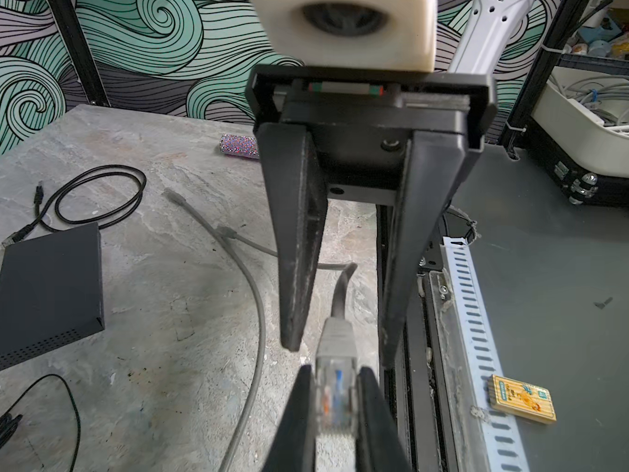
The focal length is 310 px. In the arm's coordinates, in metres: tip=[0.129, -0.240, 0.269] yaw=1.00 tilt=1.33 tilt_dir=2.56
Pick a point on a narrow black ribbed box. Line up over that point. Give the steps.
Narrow black ribbed box: at (47, 300)
Where the gripper would land: (328, 382)
Error right in the picture: about -0.315 m
Error up in the picture: about 0.174 m
Picture right, in the arm's axes = (cos(yaw), sin(yaw)) = (cos(1.00), sin(1.00)) = (0.540, 0.841)
Picture up, in the arm's axes = (-sin(yaw), cos(yaw)) = (-0.841, 0.540)
Move = error right * picture right + error up * picture up = -0.315 * (0.540, 0.841) + 0.174 * (-0.841, 0.540) = (-0.316, -0.171) m
Goal = tip + move = (0.129, -0.240) + (-0.316, -0.171) = (-0.187, -0.411) m
Length of the move = sqrt((-0.316)^2 + (-0.171)^2) = 0.359 m
Lined up before moving (within 0.02 m)? 0.359 >= 0.02, so no
